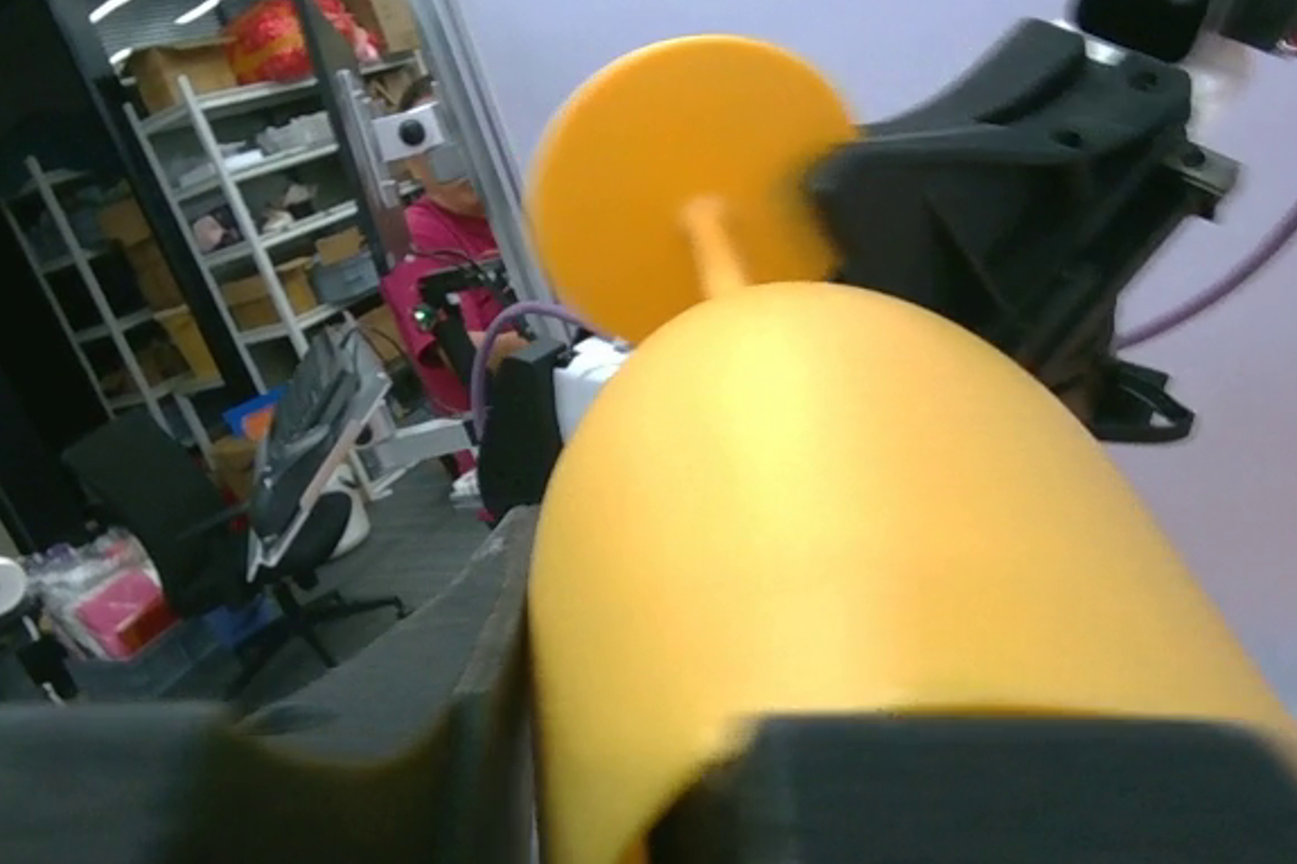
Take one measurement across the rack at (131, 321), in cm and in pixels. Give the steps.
Actual size: about 128.4 cm
Edges: (28, 178), (190, 441)
Apparent size = sqrt((190 - 28)^2 + (441 - 178)^2) = 309 px
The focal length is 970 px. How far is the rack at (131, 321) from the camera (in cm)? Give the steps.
Distance = focal length * actual size / apparent size = 970 * 128.4 / 309 = 403.1 cm
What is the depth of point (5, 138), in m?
4.029
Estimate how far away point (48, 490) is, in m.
3.644
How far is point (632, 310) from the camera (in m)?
0.222
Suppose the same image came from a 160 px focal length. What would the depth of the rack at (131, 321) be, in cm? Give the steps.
Distance = focal length * actual size / apparent size = 160 * 128.4 / 309 = 66.5 cm
